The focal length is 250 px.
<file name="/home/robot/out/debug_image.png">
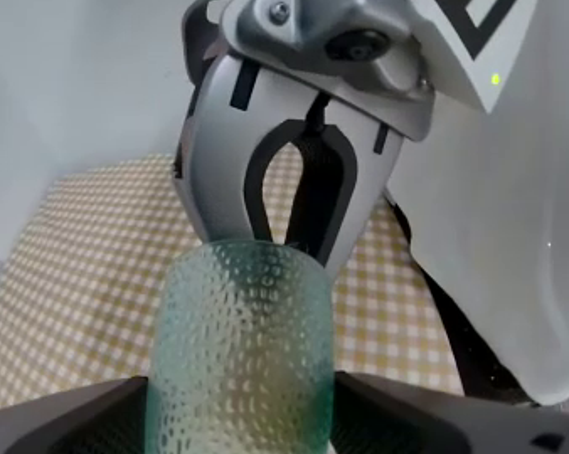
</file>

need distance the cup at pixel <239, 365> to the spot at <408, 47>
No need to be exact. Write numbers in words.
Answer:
twelve centimetres
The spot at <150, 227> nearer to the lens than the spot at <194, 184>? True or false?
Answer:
false
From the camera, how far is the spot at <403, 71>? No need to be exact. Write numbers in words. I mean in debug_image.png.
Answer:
eight centimetres
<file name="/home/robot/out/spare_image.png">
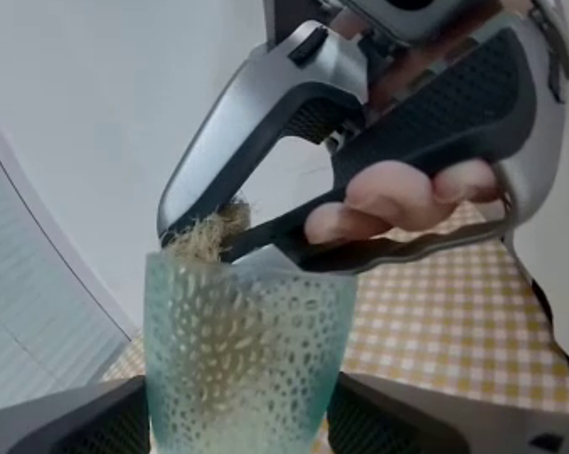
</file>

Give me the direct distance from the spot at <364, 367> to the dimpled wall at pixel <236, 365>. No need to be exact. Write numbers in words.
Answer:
nineteen centimetres
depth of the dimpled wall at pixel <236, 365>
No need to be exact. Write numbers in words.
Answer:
seven centimetres
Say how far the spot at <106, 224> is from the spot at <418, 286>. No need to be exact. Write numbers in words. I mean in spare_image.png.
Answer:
fifty-three centimetres
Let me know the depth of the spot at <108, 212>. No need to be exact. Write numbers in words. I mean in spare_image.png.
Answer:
forty-three centimetres
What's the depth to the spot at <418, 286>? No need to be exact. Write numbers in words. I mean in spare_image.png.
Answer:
twenty-eight centimetres
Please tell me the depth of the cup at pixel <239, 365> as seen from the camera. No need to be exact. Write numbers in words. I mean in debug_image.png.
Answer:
six centimetres
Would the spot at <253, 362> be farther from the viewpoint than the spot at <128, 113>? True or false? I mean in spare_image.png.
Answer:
false
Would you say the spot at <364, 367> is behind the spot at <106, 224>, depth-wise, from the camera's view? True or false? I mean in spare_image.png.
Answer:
false
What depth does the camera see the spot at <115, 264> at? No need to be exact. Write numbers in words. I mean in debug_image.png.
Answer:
twenty-six centimetres
